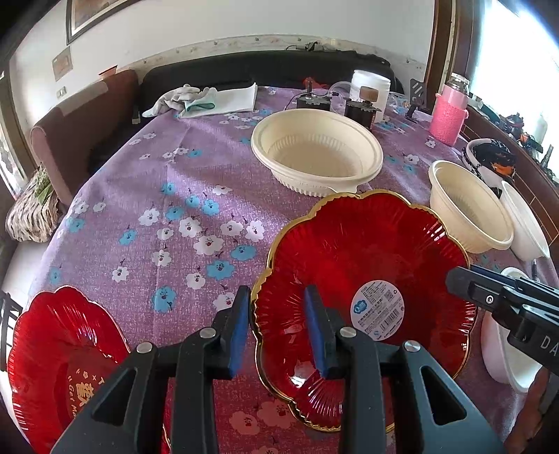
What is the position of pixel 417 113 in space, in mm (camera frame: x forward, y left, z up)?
(476, -424, 372)

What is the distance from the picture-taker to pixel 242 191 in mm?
222

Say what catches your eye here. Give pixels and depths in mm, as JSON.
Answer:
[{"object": "round sticker", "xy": [378, 309], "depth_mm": 135}]

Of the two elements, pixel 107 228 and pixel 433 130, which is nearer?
pixel 107 228

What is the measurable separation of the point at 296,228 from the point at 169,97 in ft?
1.76

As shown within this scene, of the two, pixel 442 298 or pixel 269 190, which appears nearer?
pixel 442 298

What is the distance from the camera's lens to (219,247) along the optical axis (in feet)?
0.61

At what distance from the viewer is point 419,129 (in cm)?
40.2

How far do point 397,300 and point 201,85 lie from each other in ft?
5.06

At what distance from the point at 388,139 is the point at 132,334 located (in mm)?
466

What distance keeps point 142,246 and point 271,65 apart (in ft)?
4.63

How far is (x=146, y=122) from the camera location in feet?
3.56

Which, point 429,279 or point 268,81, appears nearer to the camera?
point 429,279

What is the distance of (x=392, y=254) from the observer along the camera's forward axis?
0.15 metres

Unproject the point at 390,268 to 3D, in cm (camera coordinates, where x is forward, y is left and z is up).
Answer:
(14.6, -8.5, -2.5)

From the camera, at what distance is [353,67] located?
104.3cm

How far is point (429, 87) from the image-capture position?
101.0 centimetres

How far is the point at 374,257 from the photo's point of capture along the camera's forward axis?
5.83 inches
